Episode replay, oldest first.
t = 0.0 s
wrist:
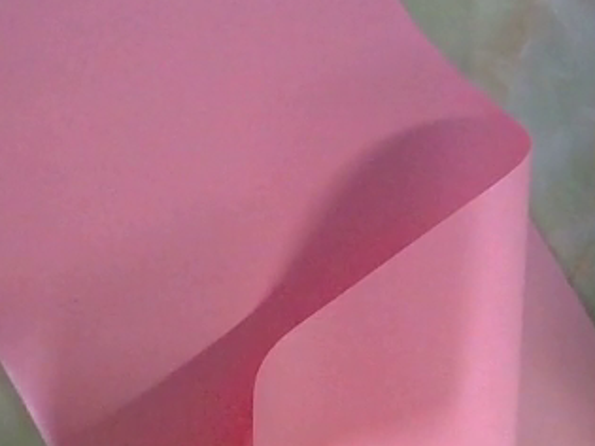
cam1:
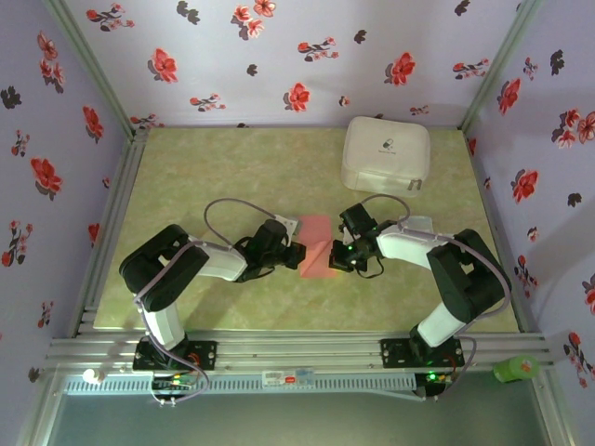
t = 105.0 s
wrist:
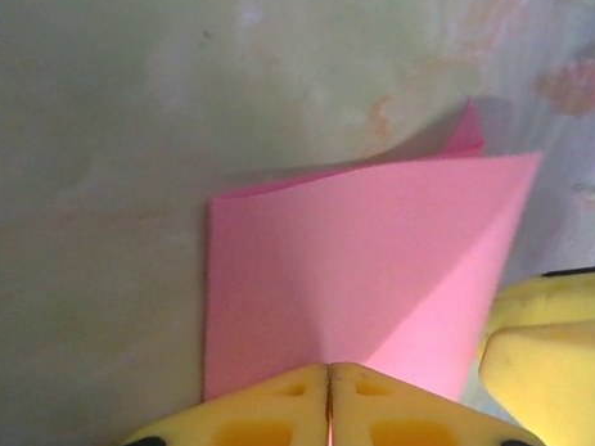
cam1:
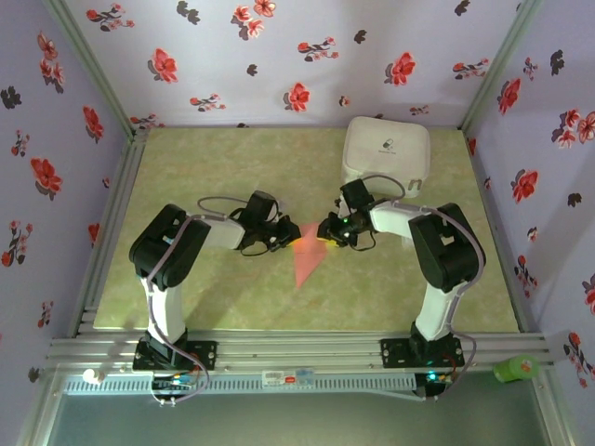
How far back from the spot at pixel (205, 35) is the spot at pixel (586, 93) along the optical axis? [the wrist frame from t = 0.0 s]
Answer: 4.9 cm
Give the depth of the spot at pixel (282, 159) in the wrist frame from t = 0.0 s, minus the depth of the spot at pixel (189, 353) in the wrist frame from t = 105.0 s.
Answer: 4.8 cm
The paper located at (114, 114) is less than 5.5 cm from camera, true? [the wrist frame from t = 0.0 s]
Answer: No
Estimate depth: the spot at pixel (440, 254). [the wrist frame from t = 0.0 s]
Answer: 12.6 cm
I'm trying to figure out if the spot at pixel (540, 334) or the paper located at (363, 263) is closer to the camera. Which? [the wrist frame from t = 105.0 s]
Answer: The paper located at (363, 263)
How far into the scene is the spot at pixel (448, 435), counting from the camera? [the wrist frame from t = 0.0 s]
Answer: 11.8 cm
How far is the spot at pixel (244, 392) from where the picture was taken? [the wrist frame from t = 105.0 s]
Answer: 7.9 cm
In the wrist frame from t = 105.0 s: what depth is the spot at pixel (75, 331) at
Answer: 6.0 cm
